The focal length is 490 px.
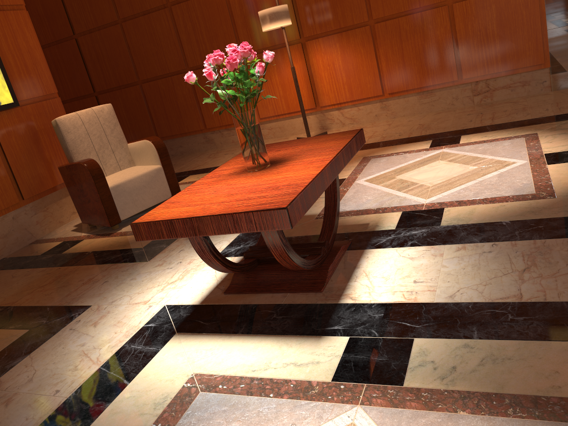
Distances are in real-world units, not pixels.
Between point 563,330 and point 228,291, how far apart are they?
56.5 inches

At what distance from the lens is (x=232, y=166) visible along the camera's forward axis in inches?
103

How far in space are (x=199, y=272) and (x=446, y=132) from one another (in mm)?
2678

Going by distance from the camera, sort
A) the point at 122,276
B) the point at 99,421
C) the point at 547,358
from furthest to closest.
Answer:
the point at 122,276 → the point at 99,421 → the point at 547,358

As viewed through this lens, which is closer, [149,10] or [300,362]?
[300,362]

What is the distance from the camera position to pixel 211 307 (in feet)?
7.60

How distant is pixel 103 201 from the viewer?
389 cm

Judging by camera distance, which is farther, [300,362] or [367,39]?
[367,39]

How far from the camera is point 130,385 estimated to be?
6.16 feet

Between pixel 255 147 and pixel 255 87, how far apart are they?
3.84 metres

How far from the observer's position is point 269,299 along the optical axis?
2254mm

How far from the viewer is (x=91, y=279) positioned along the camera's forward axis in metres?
3.07

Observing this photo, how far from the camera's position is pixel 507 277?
1.95 m

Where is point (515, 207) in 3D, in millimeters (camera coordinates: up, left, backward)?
(-72, -1195, -2541)

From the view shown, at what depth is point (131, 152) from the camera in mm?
4507

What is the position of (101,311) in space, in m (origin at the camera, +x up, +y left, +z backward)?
(-0.62, 0.95, -2.58)

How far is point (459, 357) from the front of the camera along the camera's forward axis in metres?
1.58

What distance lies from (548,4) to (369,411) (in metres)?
4.58

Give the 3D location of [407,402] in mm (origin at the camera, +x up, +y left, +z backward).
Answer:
(-616, -365, -1445)

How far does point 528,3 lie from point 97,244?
4421 millimetres

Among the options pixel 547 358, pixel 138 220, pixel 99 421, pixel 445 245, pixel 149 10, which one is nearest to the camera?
pixel 547 358

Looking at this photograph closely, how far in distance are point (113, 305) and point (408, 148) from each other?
2.69 meters

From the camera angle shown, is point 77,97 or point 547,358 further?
point 77,97
